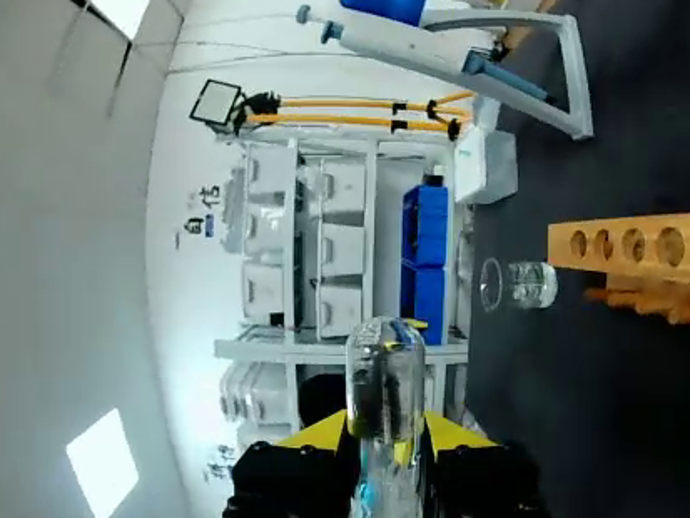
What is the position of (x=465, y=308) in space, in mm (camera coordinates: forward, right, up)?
(2057, 733, -298)

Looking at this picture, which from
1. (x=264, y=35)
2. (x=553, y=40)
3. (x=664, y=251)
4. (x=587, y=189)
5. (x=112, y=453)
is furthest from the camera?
(x=264, y=35)

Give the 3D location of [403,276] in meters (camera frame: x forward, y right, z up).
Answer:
(2.265, 0.378, -0.112)

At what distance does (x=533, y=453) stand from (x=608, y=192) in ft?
1.170

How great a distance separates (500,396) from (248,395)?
5.508 ft

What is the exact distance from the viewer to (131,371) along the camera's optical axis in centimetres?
214.8

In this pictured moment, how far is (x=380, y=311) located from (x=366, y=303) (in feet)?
1.919

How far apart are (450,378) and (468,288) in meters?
0.621

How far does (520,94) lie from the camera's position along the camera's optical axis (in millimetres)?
292

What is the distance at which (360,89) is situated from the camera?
232.5 cm

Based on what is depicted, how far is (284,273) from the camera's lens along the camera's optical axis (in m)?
1.856

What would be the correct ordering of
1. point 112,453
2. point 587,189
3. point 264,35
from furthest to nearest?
point 264,35, point 112,453, point 587,189

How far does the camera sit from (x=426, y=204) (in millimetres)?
1732

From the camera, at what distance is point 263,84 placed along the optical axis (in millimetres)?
2351

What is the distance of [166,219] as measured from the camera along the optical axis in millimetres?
2419

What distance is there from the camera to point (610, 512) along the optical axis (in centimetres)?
20.0

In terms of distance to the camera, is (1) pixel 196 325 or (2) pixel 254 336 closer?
(2) pixel 254 336

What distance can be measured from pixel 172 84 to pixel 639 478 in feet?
10.535

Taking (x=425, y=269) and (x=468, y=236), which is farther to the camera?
(x=468, y=236)

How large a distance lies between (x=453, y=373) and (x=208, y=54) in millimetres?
3031

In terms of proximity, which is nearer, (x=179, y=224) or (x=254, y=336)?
(x=254, y=336)

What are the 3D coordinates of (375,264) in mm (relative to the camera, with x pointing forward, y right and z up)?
(2360, 201, -38)

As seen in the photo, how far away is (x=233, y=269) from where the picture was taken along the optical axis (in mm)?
2411
